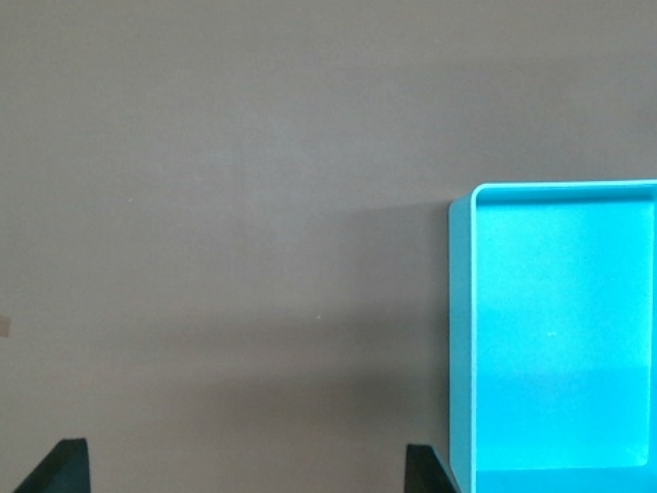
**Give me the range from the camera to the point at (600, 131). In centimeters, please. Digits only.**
58.8

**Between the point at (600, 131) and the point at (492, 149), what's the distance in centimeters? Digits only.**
11.6

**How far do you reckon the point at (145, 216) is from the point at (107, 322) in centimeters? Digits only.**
12.1

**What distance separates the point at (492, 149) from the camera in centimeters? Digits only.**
58.2

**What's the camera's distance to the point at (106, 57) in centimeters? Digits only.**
55.1

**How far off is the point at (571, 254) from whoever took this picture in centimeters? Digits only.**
58.8

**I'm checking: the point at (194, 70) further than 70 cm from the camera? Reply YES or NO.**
NO.

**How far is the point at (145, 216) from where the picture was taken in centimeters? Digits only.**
56.0

